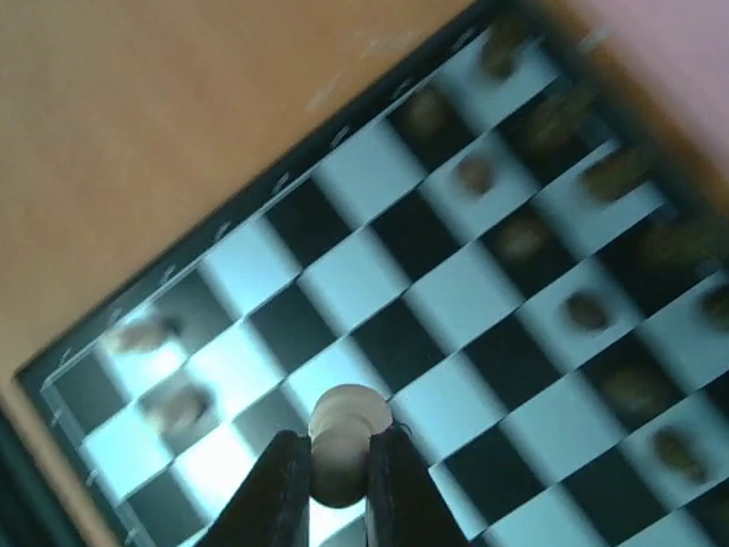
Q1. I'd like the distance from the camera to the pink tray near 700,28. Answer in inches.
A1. Somewhere near 9.1 inches.

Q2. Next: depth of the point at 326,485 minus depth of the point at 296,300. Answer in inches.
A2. Roughly -6.0 inches.

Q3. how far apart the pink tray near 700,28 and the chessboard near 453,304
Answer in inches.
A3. My estimate is 5.9 inches.

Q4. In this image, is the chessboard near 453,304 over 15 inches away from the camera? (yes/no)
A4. No

